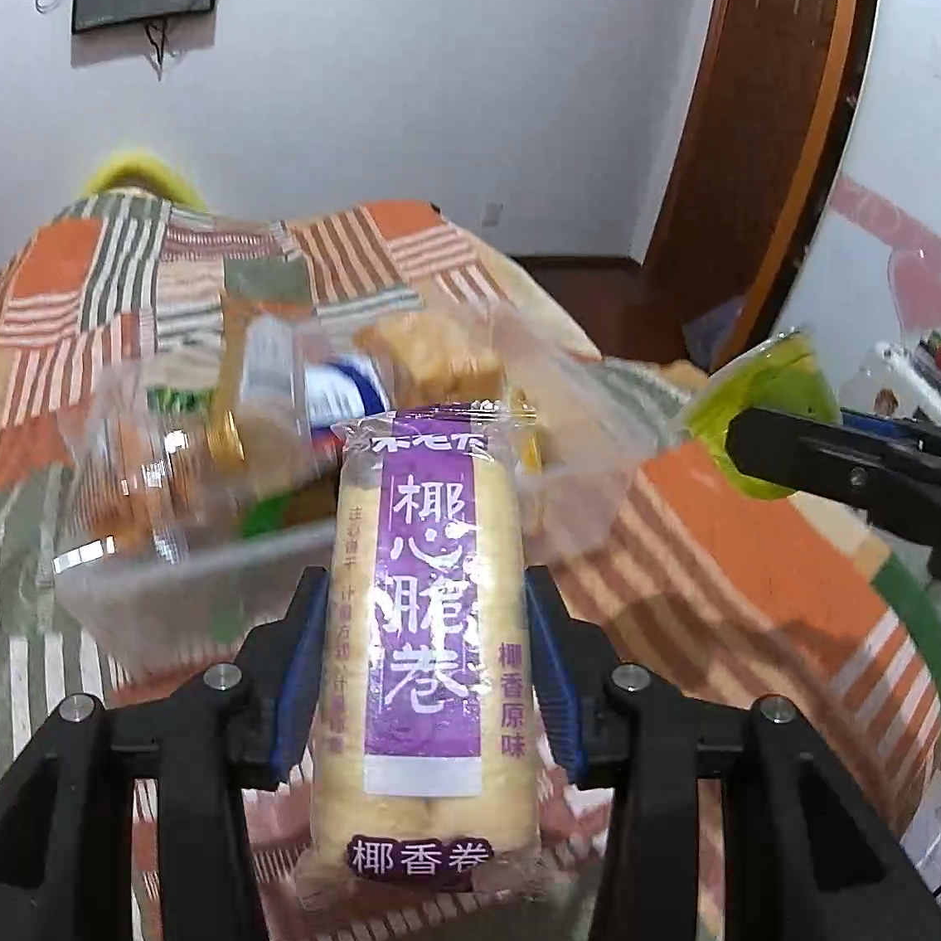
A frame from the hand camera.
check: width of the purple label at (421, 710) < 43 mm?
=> yes
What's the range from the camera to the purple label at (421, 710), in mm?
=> approx. 86 mm
